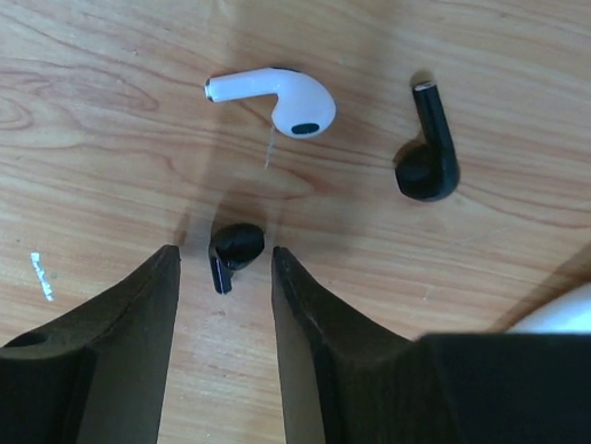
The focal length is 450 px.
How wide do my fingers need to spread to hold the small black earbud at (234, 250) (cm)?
1.4 centimeters or so.

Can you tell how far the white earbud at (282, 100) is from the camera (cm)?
It's about 11.1 centimeters away.

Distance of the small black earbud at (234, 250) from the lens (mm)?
About 143 millimeters from the camera.

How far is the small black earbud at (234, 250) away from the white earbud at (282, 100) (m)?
approx 0.054 meters

